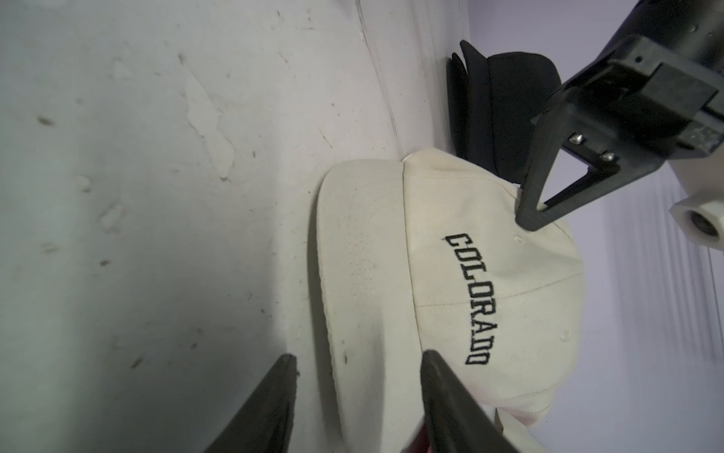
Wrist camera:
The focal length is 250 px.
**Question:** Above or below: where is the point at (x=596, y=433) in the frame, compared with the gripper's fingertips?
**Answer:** below

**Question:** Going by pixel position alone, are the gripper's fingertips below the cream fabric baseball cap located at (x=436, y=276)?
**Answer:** yes

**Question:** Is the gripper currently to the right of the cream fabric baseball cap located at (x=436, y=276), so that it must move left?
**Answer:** no

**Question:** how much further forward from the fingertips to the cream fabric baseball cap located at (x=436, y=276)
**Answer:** 70 mm

